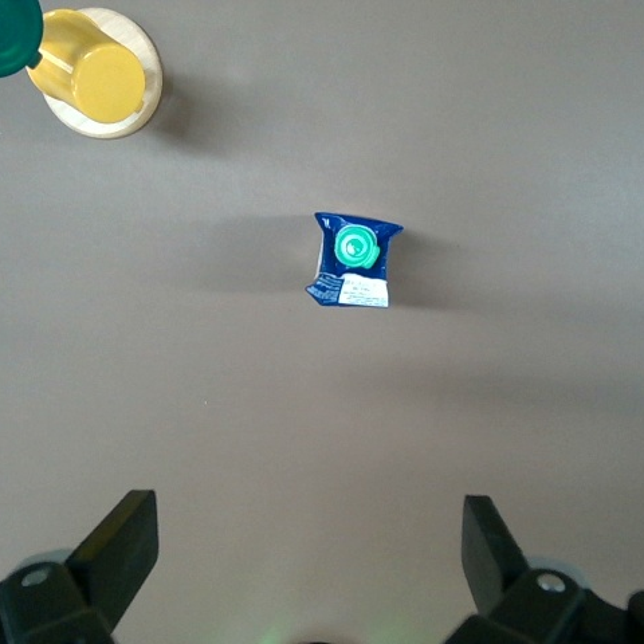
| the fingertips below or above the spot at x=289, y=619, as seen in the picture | Above |
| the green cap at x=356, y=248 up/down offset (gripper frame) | Up by 10.2 cm |
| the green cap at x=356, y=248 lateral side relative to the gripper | Right |
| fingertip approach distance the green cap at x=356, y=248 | 24.9 cm |
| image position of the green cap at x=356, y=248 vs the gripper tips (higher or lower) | Higher |
